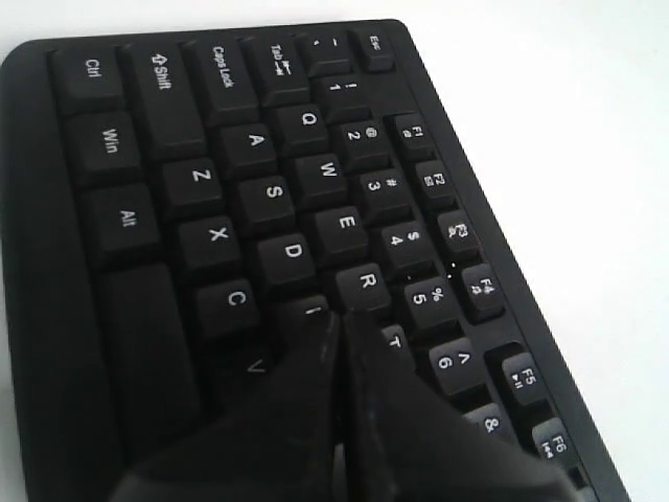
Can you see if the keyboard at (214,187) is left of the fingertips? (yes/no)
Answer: yes
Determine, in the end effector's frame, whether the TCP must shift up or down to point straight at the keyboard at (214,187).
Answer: up
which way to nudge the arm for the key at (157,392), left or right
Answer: left
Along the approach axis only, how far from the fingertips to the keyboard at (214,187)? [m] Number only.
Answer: 0.041
